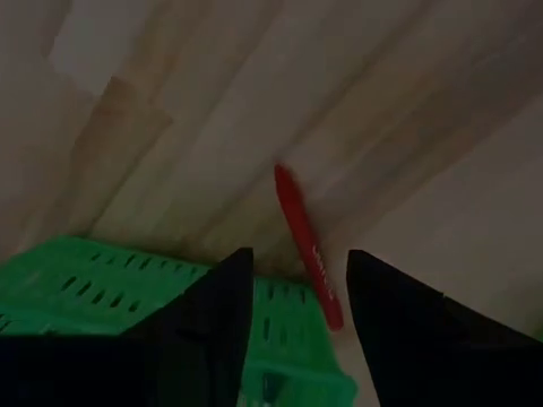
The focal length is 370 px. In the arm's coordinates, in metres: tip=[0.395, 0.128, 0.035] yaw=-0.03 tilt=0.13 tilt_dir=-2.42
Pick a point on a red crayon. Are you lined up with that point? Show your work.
Red crayon: at (306, 243)
Going straight down, the gripper lands at: (309, 205)
Gap right in the picture ~ 0.000 m
Gap up in the picture ~ -0.017 m
Picture right, in the arm's axes = (cos(yaw), sin(yaw)) = (cos(-0.03), sin(-0.03)) = (1.000, -0.030)
Picture up, in the arm's axes = (-sin(yaw), cos(yaw)) = (0.030, 1.000)
Move = gap right * picture right + gap up * picture up = 0.000 * (1.000, -0.030) + (-0.017) * (0.030, 1.000) = (-0.001, -0.017) m
Goal = tip + move = (0.395, 0.128) + (-0.001, -0.017) = (0.394, 0.111) m
Distance to move = sqrt((-0.001)**2 + (-0.017)**2) = 0.017 m
Lined up (within 0.02 m)? 0.017 < 0.02, so yes
